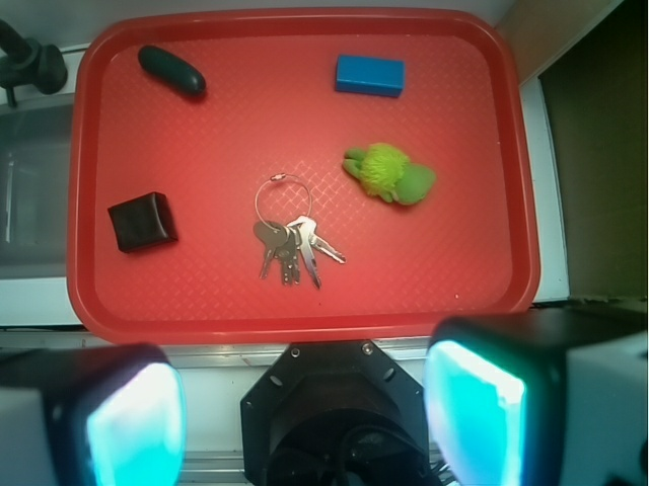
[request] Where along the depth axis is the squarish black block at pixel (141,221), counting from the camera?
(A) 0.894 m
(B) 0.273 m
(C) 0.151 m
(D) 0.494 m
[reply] (B) 0.273 m
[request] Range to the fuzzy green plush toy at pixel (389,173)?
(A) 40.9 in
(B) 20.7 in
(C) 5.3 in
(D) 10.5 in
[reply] (D) 10.5 in
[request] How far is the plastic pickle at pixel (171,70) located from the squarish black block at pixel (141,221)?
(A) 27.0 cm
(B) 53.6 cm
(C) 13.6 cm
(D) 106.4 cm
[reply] (C) 13.6 cm
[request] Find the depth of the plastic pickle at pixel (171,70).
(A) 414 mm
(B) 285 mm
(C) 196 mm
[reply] (B) 285 mm
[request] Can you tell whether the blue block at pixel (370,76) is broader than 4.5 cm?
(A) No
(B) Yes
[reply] (A) No
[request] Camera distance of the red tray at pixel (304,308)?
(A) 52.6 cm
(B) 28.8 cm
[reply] (B) 28.8 cm
